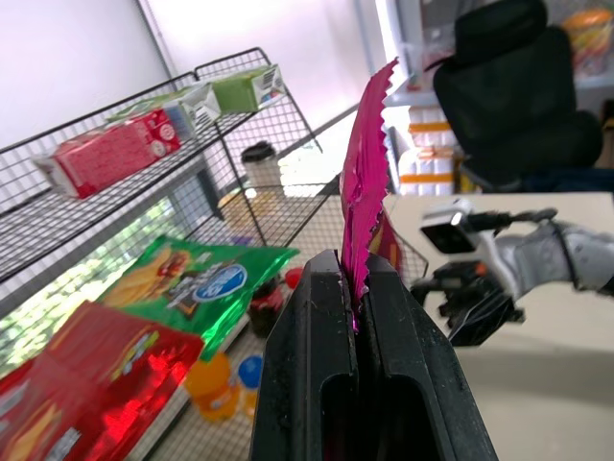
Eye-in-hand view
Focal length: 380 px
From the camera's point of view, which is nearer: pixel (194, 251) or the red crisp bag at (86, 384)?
The red crisp bag at (86, 384) is closer.

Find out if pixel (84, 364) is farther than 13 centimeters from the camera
yep

